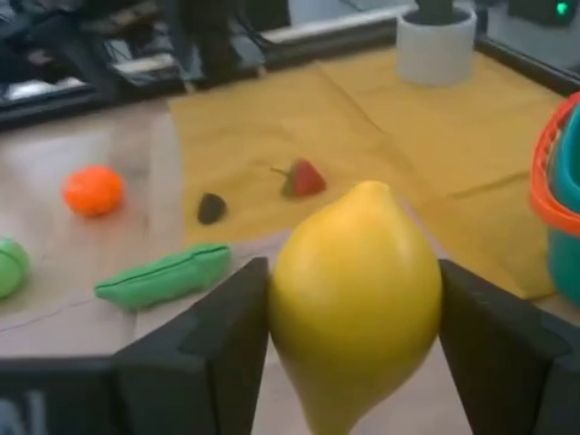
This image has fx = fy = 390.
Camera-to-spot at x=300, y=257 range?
9 centimetres

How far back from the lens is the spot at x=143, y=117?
55 centimetres

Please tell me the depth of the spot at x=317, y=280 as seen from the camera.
8 centimetres

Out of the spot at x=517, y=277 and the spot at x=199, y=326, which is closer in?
the spot at x=199, y=326

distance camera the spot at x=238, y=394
8 centimetres

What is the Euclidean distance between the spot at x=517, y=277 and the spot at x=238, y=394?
25 centimetres

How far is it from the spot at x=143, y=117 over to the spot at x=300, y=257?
52 centimetres

